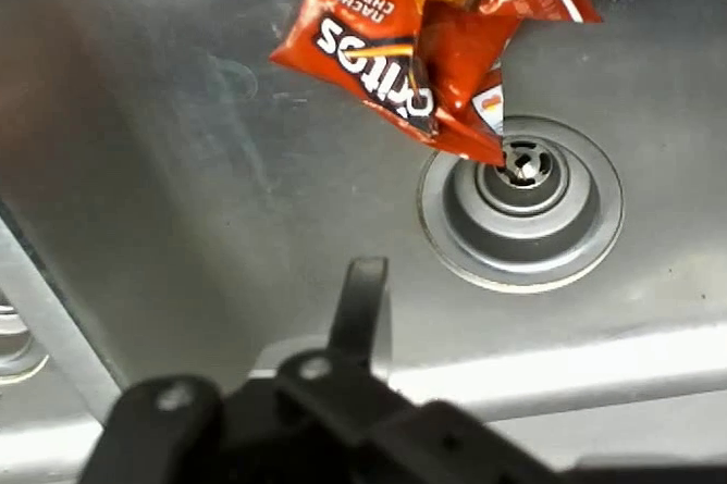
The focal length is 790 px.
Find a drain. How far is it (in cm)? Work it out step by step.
Location: (520, 218)
Edge pixels: (436, 251), (610, 164)
Size in pixels = sqrt((610 - 436)**2 + (251 - 164)**2) = 195 px
True size ~ 11.6 cm
Distance = focal length * true size / size in pixels = 790 * 11.6 / 195 = 47.0 cm
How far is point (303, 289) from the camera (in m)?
0.48
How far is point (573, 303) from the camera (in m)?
0.48
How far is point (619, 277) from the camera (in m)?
0.47
